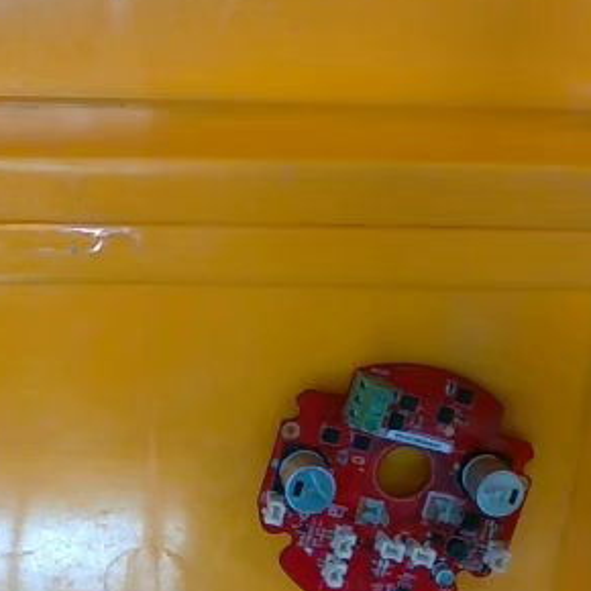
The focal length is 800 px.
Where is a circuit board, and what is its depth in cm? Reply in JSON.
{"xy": [329, 479], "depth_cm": 25.2}
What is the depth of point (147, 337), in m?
0.259
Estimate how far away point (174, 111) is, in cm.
23.3
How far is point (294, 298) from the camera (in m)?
0.257
